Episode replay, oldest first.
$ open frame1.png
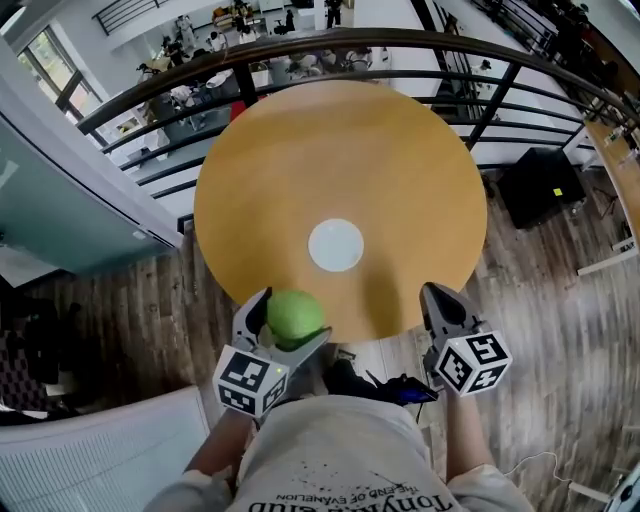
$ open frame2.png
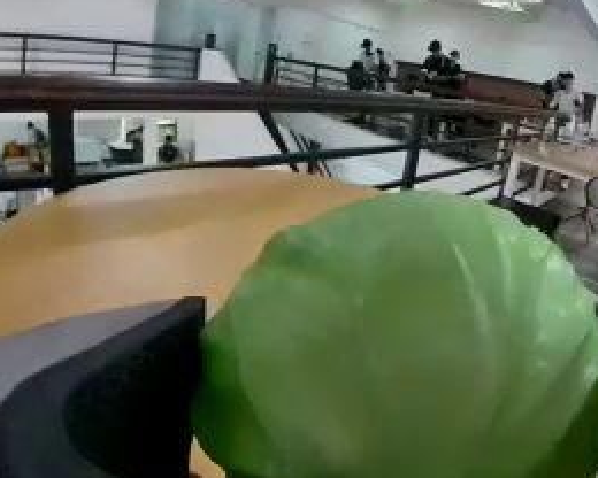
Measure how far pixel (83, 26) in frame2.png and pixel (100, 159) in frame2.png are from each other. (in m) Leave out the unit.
2.07
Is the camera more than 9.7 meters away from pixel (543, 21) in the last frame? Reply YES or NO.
NO
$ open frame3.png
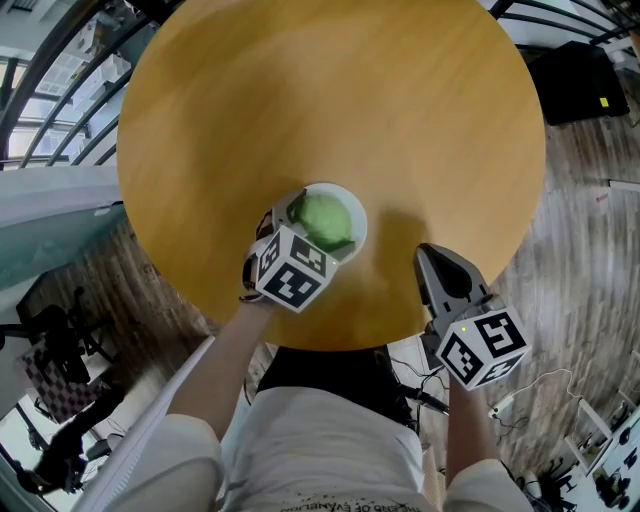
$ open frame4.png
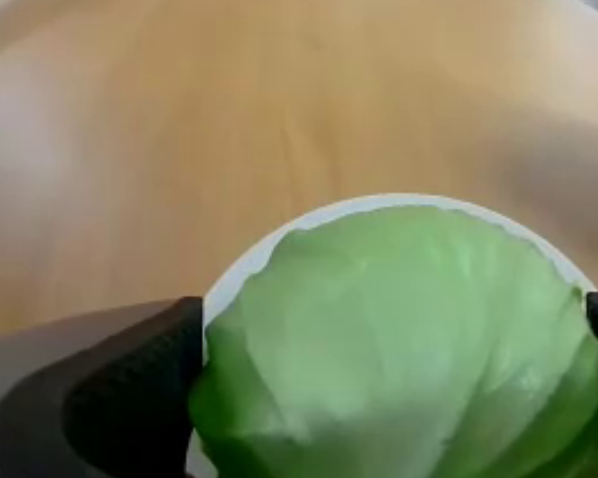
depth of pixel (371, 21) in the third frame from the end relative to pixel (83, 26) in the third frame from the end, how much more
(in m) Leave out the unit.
1.77
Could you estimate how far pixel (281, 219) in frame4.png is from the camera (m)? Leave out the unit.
0.14
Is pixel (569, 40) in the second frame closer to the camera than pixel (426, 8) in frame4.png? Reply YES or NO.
NO
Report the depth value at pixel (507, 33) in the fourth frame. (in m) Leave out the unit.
0.21
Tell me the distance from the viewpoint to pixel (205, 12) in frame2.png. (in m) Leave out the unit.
5.49
